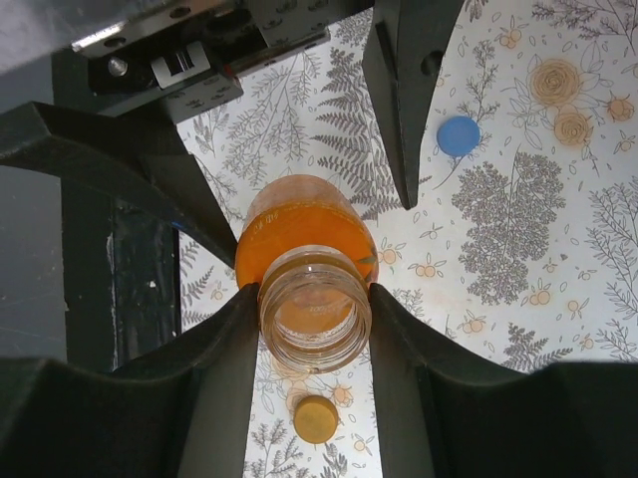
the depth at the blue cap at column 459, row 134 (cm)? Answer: 32.9 cm
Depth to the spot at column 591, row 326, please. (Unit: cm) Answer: 32.1 cm
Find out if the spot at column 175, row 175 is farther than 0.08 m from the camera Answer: Yes
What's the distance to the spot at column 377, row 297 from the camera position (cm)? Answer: 13.0 cm
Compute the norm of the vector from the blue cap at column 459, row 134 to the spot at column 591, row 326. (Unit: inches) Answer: 7.6 in
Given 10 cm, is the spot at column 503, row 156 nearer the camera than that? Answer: No
